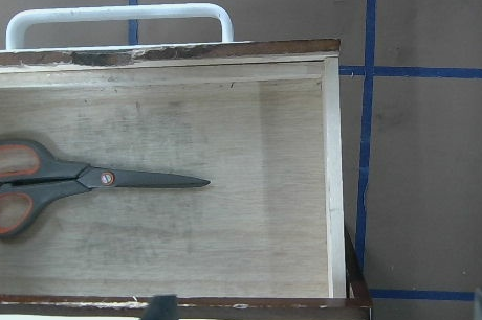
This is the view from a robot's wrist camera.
Relative to the jaws, the side-to-side position of the scissors is 217 mm left.
Along where the gripper points, the separation between its tips and the scissors is 218 mm.
